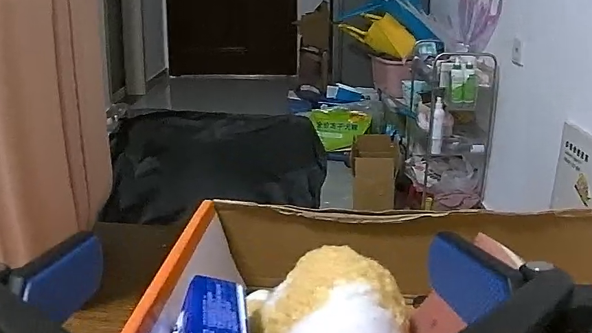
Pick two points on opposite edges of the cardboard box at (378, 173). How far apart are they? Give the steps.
Real size ≈ 17.3 cm
Opposite edges: (352, 173), (396, 173)
Size in pixels = 396 - 352 = 44 px
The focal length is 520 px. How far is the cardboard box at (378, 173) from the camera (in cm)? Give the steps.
Distance from the camera = focal length * real size / size in pixels = 520 * 17.3 / 44 = 204.5 cm
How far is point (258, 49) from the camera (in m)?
4.669
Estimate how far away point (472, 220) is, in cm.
29.2
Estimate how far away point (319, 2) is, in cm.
453.5
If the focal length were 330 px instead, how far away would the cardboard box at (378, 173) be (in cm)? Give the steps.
Distance from the camera = focal length * real size / size in pixels = 330 * 17.3 / 44 = 129.8 cm
